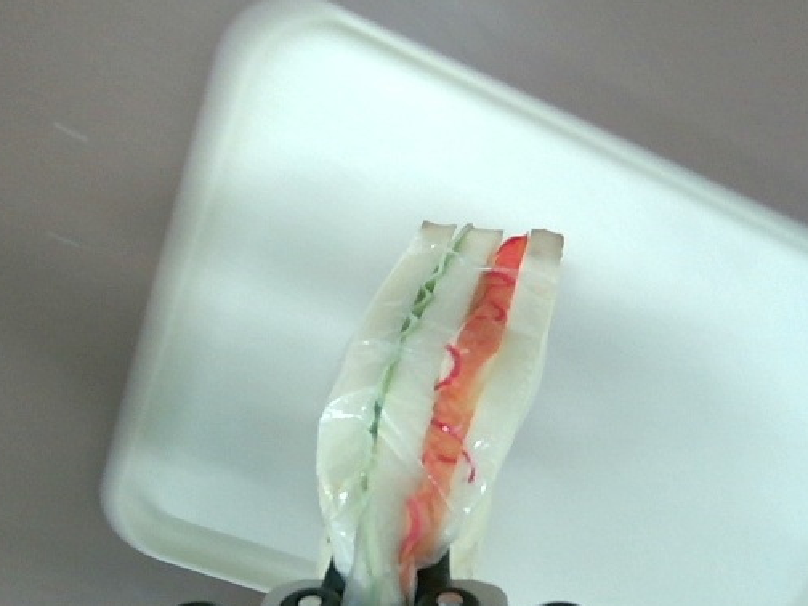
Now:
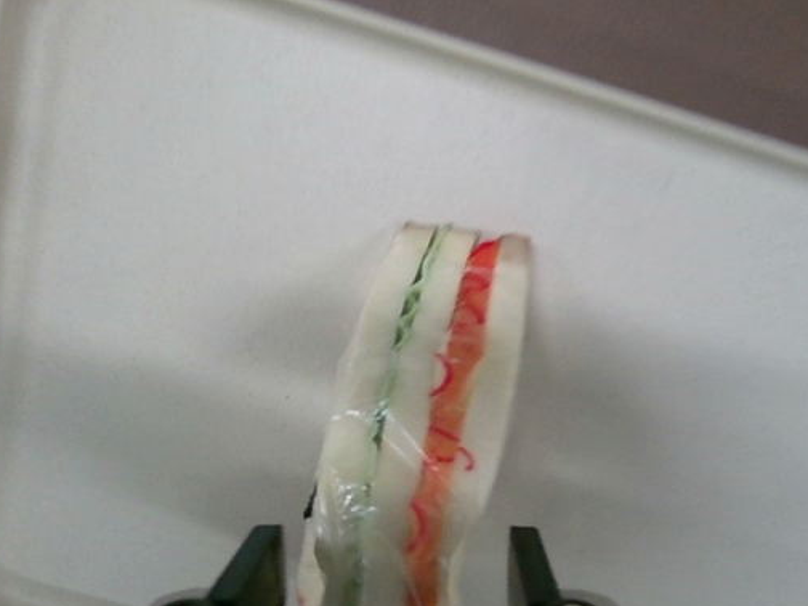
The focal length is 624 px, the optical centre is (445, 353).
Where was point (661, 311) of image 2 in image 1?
[722, 355]
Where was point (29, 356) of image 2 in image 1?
[206, 342]
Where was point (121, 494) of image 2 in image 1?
[268, 458]
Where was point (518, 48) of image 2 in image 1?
[652, 142]
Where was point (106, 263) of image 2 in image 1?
[285, 273]
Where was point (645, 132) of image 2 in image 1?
[737, 219]
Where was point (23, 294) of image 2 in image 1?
[208, 291]
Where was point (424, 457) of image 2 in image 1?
moved
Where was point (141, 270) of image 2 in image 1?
[315, 282]
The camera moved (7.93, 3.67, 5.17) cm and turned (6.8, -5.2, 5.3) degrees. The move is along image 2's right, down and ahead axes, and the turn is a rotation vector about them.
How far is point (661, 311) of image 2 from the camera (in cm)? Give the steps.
Match in image 1: (722, 355)
Lens distortion: small
Without the rotation = (722, 355) rotated by (-6.8, 5.2, -5.3) degrees = (797, 401)
Parallax in x = 797 − 661 = 136 px
Pixels from centre = 797 − 445 = 352 px
Depth = (focal length × move right − pixels from centre × move ahead) ÷ parallax = (624 × 7.93 − 352 × 5.17) ÷ 136 = (4948.32 − 1819.84) ÷ 136 = 3128.48 ÷ 136 = 23.0 cm
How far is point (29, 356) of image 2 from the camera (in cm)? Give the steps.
Match in image 1: (206, 342)
Lens distortion: small
Without the rotation = (206, 342) rotated by (-6.8, 5.2, -5.3) degrees = (271, 435)
Parallax in x = 271 − 29 = 242 px
Pixels from centre = 271 − 445 = -174 px
Depth = (focal length × move right − pixels from centre × move ahead) ÷ parallax = (624 × 7.93 − (-174) × 5.17) ÷ 242 = (4948.32 − (-899.58)) ÷ 242 = 5847.9 ÷ 242 = 24.2 cm
